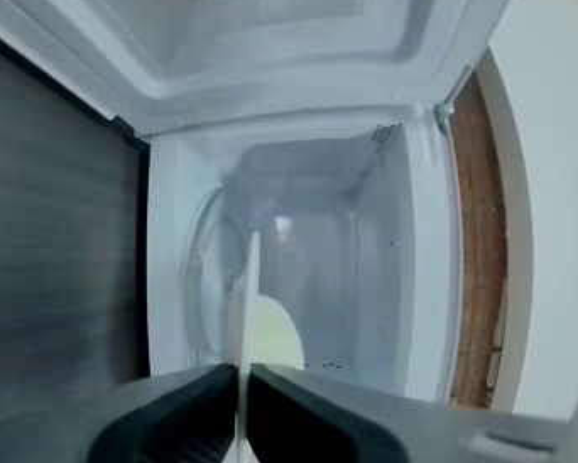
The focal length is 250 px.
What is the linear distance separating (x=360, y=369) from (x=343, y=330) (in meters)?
0.075

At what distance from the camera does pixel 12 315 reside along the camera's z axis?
0.279ft

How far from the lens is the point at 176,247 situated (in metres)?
0.192

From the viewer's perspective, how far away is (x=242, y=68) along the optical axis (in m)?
0.138

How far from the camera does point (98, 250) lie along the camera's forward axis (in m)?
0.155

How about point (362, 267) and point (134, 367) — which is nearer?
point (134, 367)

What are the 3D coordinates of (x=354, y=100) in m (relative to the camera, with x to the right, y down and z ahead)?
(0.046, -0.088, 0.165)

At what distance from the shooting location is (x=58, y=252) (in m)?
0.120

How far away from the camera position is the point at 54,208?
11.9 centimetres

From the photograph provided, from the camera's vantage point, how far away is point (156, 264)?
187 millimetres

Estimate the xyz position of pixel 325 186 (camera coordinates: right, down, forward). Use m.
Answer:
(0.058, -0.071, 0.408)

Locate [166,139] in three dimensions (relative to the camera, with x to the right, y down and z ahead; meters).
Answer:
(-0.100, -0.079, 0.192)

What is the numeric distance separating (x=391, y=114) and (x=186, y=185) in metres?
0.169

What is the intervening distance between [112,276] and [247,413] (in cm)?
14.9

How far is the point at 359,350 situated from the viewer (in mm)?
373

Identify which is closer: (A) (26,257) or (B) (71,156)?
(A) (26,257)

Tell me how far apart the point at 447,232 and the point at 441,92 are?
0.092 m

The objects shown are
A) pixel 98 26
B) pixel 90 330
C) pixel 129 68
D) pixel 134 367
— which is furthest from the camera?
pixel 134 367

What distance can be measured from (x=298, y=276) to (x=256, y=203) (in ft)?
0.475

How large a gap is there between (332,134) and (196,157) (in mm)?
118

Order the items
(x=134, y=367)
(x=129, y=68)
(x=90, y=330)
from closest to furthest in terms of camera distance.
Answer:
1. (x=129, y=68)
2. (x=90, y=330)
3. (x=134, y=367)

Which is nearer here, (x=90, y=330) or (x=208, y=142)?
(x=90, y=330)

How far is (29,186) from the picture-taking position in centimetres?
10.0
